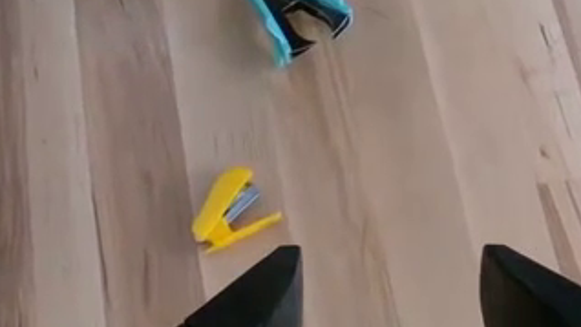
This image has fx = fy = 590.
* **the yellow stapler @ (234, 210) depth estimate:** 27.8 cm
* **Euclidean the surface at (311, 179)–the teal stapler remover @ (295, 2):** 9.3 cm
* **the surface at (260, 24) distance from viewpoint:** 31.9 cm
